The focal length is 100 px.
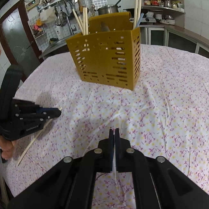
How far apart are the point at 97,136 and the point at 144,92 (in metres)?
0.134

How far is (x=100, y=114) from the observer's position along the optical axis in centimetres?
19.4

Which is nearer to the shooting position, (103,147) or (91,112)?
(103,147)

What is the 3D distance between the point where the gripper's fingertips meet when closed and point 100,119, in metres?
0.063

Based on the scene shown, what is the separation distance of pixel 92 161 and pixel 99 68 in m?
0.192

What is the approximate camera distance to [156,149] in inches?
5.09

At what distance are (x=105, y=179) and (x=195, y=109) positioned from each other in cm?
22.0

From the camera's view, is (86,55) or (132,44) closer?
(132,44)

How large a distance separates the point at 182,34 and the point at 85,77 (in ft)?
3.972

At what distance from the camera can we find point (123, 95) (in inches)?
8.29

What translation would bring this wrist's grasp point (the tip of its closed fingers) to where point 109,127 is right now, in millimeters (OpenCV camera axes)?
(-4, 3, 44)

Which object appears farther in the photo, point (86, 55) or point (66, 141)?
point (86, 55)

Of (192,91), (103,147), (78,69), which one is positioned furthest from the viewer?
(78,69)

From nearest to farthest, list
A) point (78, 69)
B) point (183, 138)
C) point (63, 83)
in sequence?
point (183, 138) < point (78, 69) < point (63, 83)

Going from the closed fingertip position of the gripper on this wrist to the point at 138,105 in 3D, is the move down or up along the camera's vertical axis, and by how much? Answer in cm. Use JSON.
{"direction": "up", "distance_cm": 3.6}

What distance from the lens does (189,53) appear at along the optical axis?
275 mm

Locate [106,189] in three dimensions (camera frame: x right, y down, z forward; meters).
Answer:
(-0.001, 0.127, 0.109)

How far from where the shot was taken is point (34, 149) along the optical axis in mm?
174

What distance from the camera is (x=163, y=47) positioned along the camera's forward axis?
1.073 feet

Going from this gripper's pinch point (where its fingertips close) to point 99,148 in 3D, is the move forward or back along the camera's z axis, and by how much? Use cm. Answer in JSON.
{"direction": "back", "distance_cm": 4.0}

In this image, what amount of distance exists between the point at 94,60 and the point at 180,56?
33.0cm

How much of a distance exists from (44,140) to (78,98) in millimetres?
132

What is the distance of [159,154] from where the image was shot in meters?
0.122

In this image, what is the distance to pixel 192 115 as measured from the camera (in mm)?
137

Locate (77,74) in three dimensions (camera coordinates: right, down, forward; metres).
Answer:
(-0.087, -0.097, 0.302)

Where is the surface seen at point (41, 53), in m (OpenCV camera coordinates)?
(-1.033, -0.804, 1.187)

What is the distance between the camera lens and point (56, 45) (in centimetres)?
86.7
